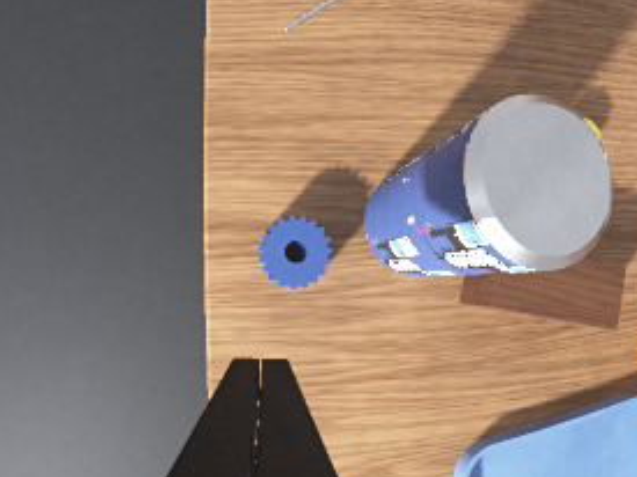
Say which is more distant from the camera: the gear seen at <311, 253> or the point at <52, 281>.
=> The point at <52, 281>.
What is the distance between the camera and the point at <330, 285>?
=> Approx. 27.5 centimetres.
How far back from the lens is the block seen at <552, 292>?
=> Approx. 25.4 centimetres.
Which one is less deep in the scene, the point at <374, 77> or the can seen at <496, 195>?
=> The can seen at <496, 195>.
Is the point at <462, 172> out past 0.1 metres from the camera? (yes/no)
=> Yes.
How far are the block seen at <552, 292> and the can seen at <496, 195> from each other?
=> Approx. 13.0 centimetres.
